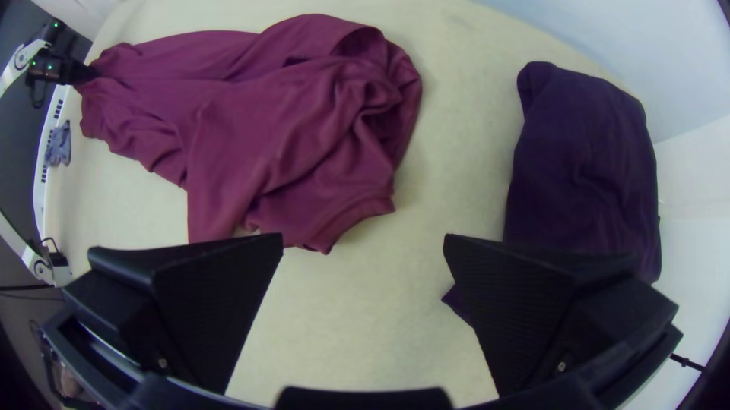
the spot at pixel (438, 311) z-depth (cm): 19.7
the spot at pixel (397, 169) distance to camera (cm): 21.7
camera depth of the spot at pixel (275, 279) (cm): 21.3
